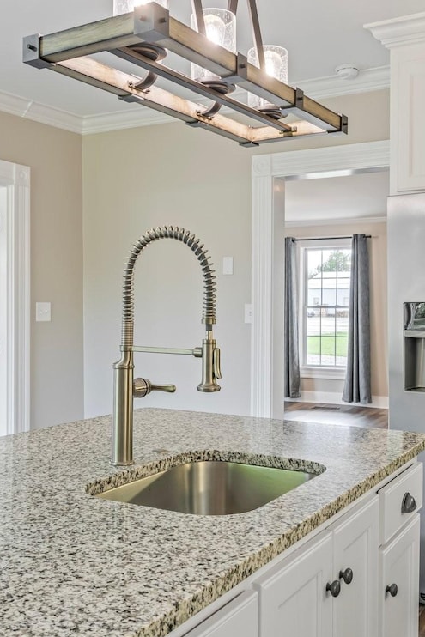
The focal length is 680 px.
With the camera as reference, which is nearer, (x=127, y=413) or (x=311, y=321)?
(x=127, y=413)

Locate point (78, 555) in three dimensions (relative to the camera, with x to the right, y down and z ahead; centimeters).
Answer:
(-20, 35, 103)

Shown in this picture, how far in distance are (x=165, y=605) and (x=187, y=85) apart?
1161 mm

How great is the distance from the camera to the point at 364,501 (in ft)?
5.12

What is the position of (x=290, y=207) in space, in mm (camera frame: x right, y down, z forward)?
(919, -1308, 7963)

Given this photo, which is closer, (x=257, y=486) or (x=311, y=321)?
(x=257, y=486)

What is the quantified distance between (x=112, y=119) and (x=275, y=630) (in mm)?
4065

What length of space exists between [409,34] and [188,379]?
2439mm

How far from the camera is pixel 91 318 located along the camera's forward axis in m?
4.89

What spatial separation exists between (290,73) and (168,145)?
1077 mm

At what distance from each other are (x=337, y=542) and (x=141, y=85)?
1133 millimetres

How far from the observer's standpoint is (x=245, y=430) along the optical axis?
2.08 metres

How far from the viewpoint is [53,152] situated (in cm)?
467

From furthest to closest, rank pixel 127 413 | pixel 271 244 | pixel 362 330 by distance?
pixel 362 330 → pixel 271 244 → pixel 127 413

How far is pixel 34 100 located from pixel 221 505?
132 inches

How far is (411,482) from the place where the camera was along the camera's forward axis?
74.4 inches

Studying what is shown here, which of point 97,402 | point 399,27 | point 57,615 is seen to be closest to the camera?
point 57,615

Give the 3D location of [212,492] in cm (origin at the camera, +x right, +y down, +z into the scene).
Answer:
(0, 46, 180)

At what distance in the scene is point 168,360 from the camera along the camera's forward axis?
15.0 ft

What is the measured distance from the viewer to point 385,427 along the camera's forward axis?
24.5 ft

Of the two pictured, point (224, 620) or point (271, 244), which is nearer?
point (224, 620)

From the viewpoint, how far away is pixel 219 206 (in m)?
4.30

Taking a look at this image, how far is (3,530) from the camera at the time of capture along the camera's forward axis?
1.16 metres
